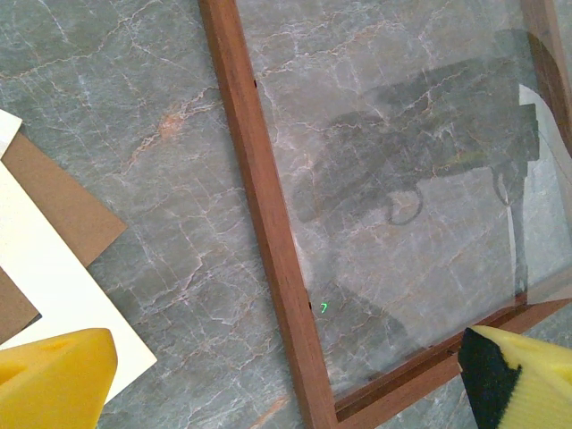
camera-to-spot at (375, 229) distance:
23.9 centimeters
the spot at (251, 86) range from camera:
19.1 centimeters
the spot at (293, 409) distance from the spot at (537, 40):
39.5 centimeters
